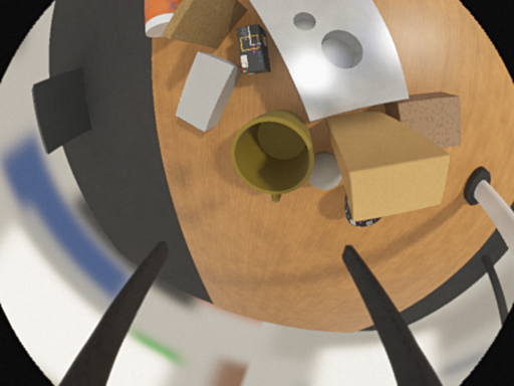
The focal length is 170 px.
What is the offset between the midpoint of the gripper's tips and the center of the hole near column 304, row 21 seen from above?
5.7 in

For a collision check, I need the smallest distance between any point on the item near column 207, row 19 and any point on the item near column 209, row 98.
0.4 in

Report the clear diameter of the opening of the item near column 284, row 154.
3.3 in

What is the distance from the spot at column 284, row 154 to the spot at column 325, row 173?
3.1 in

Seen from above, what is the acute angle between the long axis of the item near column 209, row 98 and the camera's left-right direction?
61 degrees

